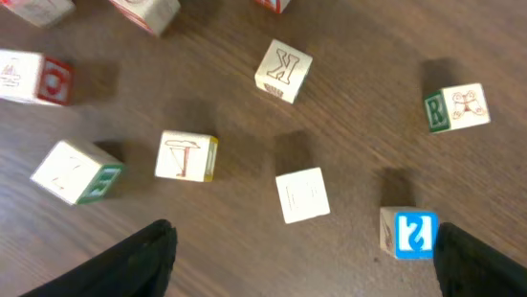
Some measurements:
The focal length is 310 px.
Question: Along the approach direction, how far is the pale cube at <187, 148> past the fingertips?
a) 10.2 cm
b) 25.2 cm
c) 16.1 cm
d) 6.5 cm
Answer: a)

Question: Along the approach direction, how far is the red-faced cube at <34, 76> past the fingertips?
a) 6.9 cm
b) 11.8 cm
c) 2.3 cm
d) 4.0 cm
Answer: b)

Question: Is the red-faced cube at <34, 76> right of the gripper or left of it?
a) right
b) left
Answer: b)

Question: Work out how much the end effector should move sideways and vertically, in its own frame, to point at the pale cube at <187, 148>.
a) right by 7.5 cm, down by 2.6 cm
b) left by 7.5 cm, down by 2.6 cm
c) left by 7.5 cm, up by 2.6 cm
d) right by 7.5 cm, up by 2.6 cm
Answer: b)

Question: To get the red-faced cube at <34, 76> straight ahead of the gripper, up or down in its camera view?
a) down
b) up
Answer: b)

